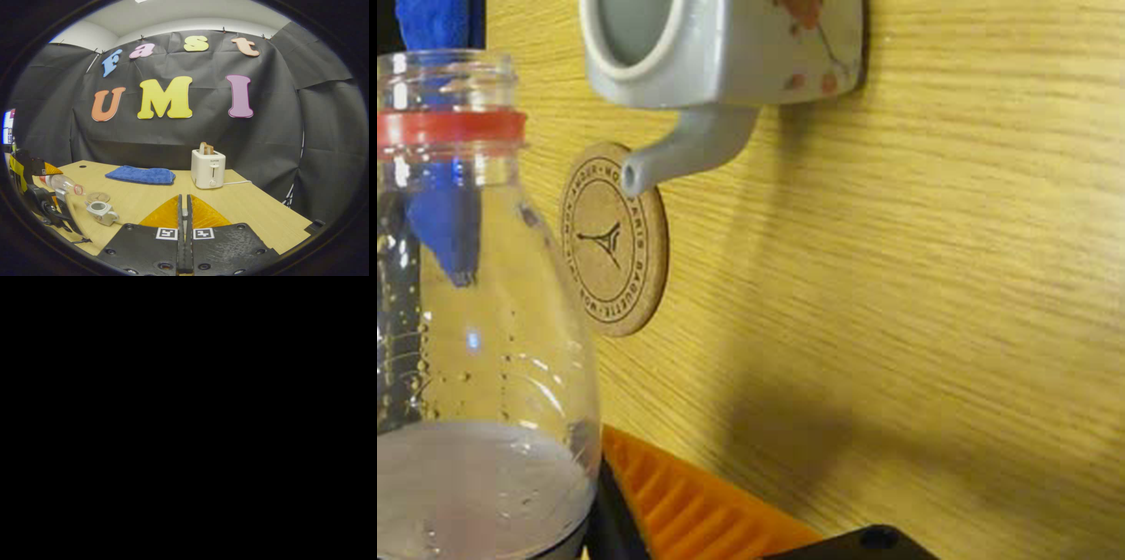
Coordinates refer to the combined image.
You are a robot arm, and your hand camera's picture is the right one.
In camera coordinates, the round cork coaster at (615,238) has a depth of 25.0 centimetres.
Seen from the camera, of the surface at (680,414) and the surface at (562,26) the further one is the surface at (562,26).
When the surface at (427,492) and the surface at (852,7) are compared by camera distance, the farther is the surface at (852,7).
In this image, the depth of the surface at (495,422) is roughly 8.8 centimetres.
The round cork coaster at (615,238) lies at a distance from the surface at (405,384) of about 17.5 centimetres.
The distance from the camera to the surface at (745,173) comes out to 19.3 centimetres.
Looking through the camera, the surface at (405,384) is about 8.0 centimetres away.
